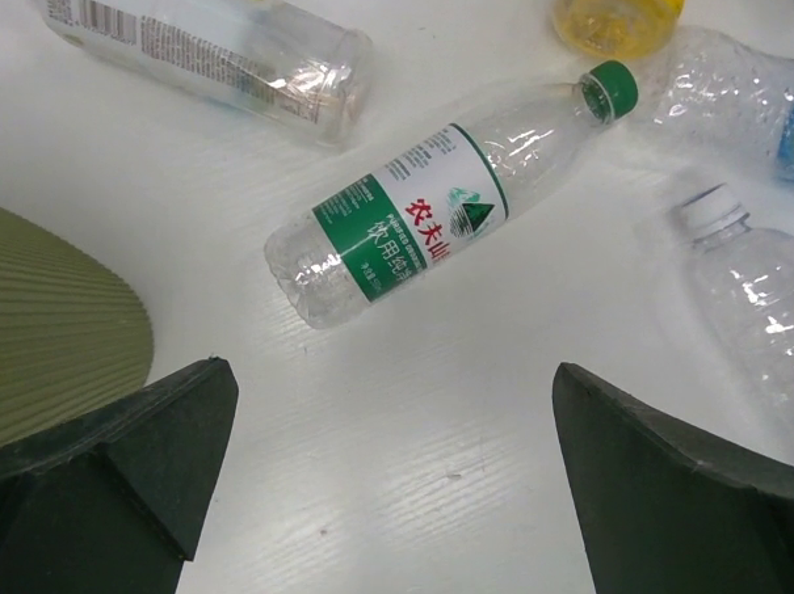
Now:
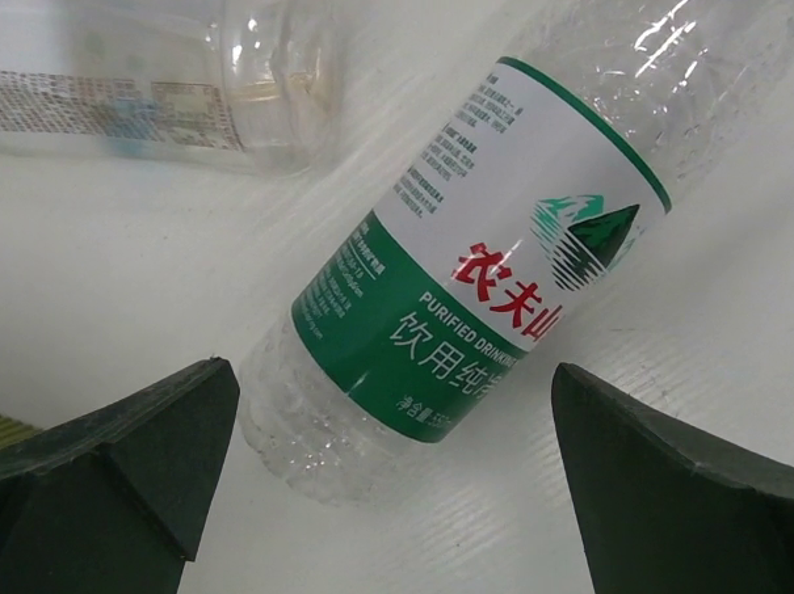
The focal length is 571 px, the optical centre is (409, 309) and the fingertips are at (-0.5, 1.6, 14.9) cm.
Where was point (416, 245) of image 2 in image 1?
[392, 192]
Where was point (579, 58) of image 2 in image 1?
[486, 135]
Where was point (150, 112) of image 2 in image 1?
[277, 88]
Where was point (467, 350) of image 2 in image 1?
[401, 248]
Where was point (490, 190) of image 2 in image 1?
[432, 177]
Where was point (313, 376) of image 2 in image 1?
[322, 241]
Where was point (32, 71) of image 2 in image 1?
[221, 46]
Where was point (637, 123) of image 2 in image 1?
[503, 171]
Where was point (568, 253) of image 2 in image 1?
[459, 216]
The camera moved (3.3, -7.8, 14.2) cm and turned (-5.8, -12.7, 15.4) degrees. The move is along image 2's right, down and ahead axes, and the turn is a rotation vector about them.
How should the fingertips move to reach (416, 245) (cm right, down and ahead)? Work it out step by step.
Same point in image 1: (392, 192)
Lens distortion: small
Without the rotation = (392, 192) rotated by (5.8, 12.7, -15.4) degrees = (480, 121)
Disparity in y = 121 - 245 = -124 px
Pixels from centre = 121 - 309 = -188 px
Depth = (focal length × move down - pixels from centre × move ahead) / disparity = (571 × (-7.8) - (-188) × 14.2) / (-124) = (-4453.8 - (-2669.6)) / (-124) = -1784.2 / (-124) = 14.4 cm
Right of the camera = (x - centre x) × depth / focal length = (416 - 409) × 14.4 / 571 = 0.2 cm
Down from the camera = (y - centre y) × depth / focal length = (245 - 309) × 14.4 / 571 = -1.6 cm
Offset = (right, down, depth) - fingertips = (0.2, -1.6, 14.4) - (-0.5, 1.6, 14.9) = (0.7, -3.2, -0.5) cm
If I closed now, would that point be between the fingertips? no
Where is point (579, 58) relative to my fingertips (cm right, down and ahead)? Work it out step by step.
Same point in image 1: (486, 135)
Lens distortion: small
Without the rotation = (486, 135) rotated by (5.8, 12.7, -15.4) degrees = (562, 26)
Disparity in y = 26 - 58 = -32 px
Pixels from centre = 26 - 309 = -283 px
Depth = (focal length × move down - pixels from centre × move ahead) / disparity = (571 × (-7.8) - (-283) × 14.2) / (-32) = (-4453.8 - (-4018.6)) / (-32) = -435.2 / (-32) = 13.6 cm
Right of the camera = (x - centre x) × depth / focal length = (579 - 409) × 13.6 / 571 = 4.0 cm
Down from the camera = (y - centre y) × depth / focal length = (58 - 309) × 13.6 / 571 = -6.0 cm
Offset = (right, down, depth) - fingertips = (4.0, -6.0, 13.6) - (-0.5, 1.6, 14.9) = (4.5, -7.6, -1.3) cm
If I closed now, would that point be between the fingertips? no
